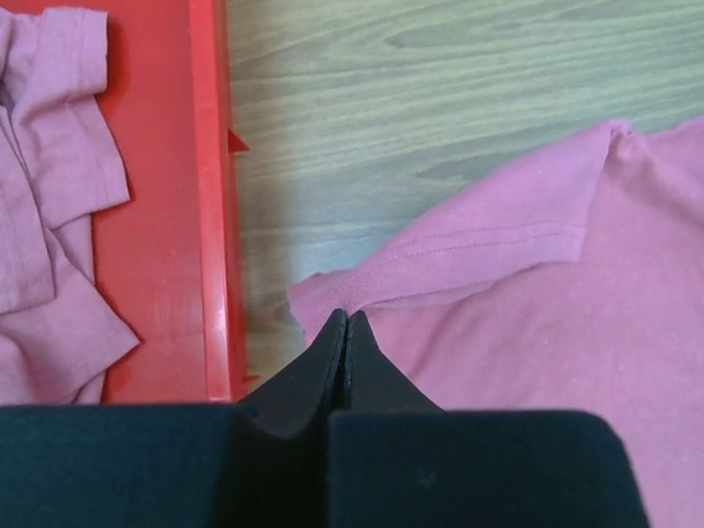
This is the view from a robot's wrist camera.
Would you say pixel (360, 523) or pixel (58, 388) is farther from the camera? Tell me briefly.
Probably pixel (58, 388).
Which one is less deep in the scene, pixel (208, 291) or pixel (34, 91)? Answer in a sentence.
Pixel (208, 291) is nearer the lens.
Find the depth of pixel (695, 487). Round it. Answer in a sentence.
I'd estimate 28 centimeters.
What's the depth of pixel (646, 229) in this frame? Round it. Tell me briefly.
About 29 centimeters.
What is the depth value of pixel (538, 252)? Round it. Answer in a sentence.
The camera is 28 centimeters from pixel (538, 252).
For the log: distance between pixel (646, 229) and pixel (34, 91)? Round it. Tell me briefly.
roughly 39 centimeters
